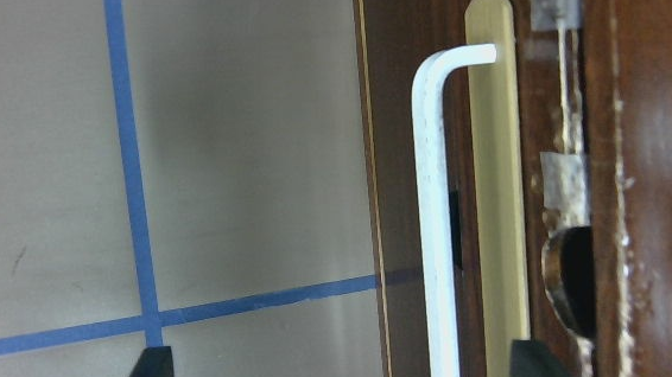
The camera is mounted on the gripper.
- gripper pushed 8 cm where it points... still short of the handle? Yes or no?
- no
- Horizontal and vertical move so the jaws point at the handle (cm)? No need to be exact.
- right: 4 cm / up: 8 cm
